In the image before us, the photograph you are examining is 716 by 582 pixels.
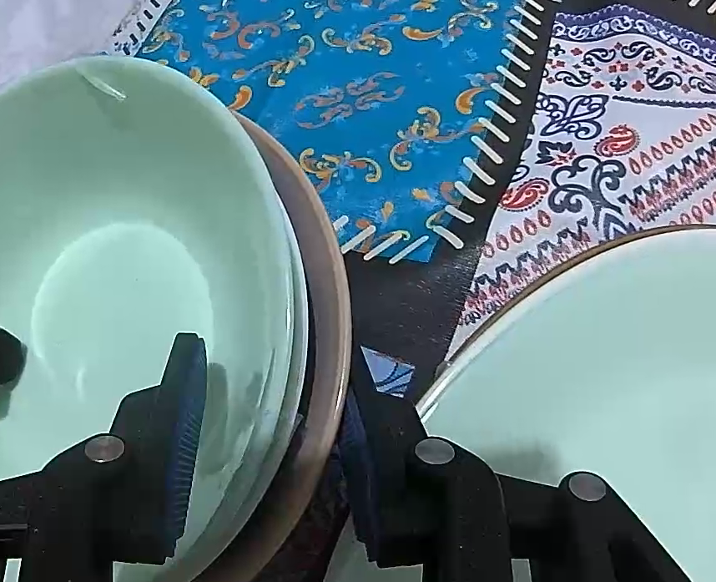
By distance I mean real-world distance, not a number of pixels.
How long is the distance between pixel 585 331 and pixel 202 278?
10.3 cm

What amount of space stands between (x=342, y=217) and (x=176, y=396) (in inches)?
3.92

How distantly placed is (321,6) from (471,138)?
0.10m

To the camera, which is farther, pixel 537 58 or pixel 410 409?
pixel 537 58

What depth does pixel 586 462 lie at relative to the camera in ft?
0.38

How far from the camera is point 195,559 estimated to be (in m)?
0.08

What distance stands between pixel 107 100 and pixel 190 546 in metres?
0.12

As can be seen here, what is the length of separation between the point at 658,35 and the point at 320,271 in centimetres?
18.3

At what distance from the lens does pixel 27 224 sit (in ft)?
0.47

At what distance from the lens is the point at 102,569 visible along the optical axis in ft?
0.17

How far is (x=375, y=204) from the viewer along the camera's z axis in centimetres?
17.4

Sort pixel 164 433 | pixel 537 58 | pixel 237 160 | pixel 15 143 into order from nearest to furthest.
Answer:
pixel 164 433, pixel 237 160, pixel 15 143, pixel 537 58

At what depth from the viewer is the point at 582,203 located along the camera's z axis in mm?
150

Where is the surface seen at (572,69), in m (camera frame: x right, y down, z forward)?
(0.091, -0.084, 0.182)

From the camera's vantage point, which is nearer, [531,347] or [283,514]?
[283,514]

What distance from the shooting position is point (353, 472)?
8.6 cm

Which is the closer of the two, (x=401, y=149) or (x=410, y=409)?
(x=410, y=409)

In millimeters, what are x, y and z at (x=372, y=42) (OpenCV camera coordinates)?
(9, -105, 202)

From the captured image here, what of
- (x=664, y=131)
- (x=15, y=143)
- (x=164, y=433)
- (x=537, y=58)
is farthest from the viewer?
(x=537, y=58)

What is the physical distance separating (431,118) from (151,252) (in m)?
0.11

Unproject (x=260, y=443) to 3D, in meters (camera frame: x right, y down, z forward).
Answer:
(-0.015, 0.026, 0.083)

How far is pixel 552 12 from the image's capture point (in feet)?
0.65

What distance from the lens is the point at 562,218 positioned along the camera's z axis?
0.496ft
